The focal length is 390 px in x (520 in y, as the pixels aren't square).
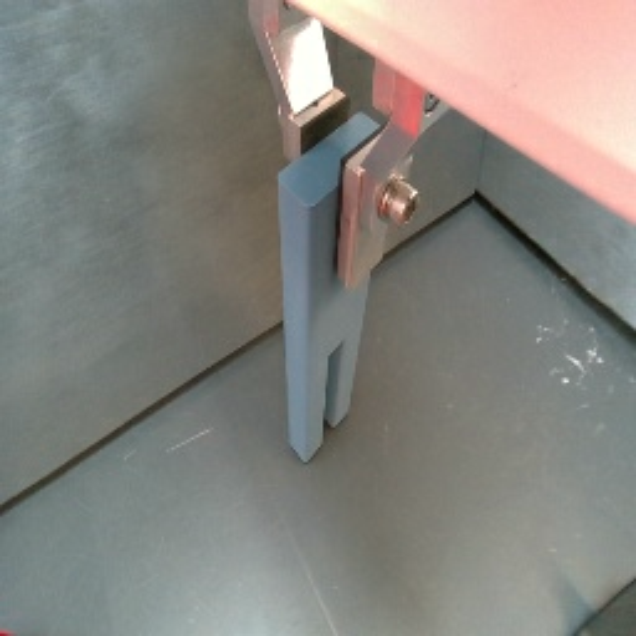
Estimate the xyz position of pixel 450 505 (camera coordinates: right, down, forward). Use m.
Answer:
(0.080, 0.079, 0.221)

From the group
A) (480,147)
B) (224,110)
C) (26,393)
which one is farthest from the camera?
(480,147)

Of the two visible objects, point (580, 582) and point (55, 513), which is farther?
point (55, 513)

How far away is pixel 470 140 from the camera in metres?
0.333

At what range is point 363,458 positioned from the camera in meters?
0.236

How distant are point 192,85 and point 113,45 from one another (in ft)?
0.154

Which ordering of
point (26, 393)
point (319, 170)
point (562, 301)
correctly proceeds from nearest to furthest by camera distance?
point (319, 170)
point (26, 393)
point (562, 301)

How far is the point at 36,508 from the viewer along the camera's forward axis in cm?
22.8

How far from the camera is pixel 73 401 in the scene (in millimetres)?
234

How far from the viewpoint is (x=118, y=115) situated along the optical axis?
0.232 meters

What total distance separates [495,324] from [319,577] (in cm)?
18.0

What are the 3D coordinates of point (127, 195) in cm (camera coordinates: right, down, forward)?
(-11.2, -5.8, 23.7)

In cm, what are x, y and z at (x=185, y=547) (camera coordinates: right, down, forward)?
(-7.0, 9.5, 21.5)

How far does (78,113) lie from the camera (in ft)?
0.736

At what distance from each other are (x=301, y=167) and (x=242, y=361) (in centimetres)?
15.9

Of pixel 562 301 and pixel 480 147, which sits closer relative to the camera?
pixel 562 301

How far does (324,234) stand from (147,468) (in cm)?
17.1

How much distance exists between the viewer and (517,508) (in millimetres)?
219

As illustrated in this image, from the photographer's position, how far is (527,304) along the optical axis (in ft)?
0.947

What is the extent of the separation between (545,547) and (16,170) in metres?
0.330

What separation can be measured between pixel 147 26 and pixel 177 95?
1.32 inches

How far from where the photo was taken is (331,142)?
13.9 cm

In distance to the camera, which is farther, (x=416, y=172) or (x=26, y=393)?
(x=416, y=172)
